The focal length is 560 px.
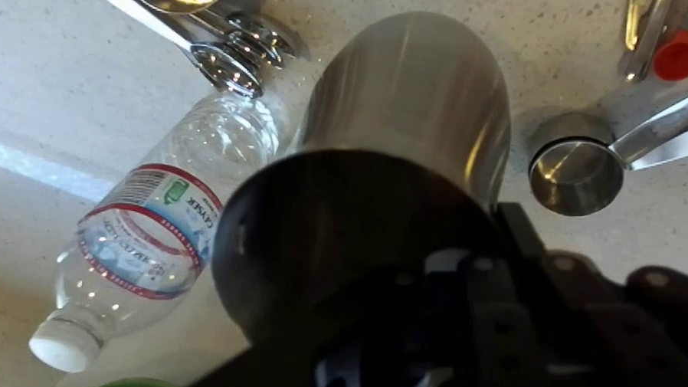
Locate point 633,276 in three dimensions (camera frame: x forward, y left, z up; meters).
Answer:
(0.120, -0.064, -0.018)

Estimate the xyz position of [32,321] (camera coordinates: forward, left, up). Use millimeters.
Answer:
(642, 336, -139)

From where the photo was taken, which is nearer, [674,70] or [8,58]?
[674,70]

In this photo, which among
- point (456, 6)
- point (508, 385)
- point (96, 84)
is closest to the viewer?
point (508, 385)

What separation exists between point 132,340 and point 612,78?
30.2 centimetres

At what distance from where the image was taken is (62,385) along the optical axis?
319mm

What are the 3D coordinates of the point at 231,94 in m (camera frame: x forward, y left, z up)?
(0.377, 0.074, 0.066)

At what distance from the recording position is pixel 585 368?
0.097 meters

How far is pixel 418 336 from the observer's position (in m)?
0.121

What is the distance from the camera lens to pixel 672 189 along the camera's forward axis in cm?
34.4

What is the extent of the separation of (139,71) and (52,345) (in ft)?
0.699

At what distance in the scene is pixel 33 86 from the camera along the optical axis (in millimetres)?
436

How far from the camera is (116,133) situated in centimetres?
44.3

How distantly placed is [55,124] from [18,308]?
0.928 ft

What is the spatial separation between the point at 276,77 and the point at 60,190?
0.810 ft

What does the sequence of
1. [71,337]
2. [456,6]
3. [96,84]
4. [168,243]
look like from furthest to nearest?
[96,84], [456,6], [168,243], [71,337]

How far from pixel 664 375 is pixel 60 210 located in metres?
0.527

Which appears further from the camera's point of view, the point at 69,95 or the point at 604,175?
the point at 69,95

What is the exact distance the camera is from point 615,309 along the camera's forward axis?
0.330 ft

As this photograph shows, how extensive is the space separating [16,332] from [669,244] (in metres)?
0.640

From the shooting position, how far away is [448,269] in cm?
13.7

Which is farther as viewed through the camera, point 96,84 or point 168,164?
point 96,84

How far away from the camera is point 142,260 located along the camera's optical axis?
0.929ft
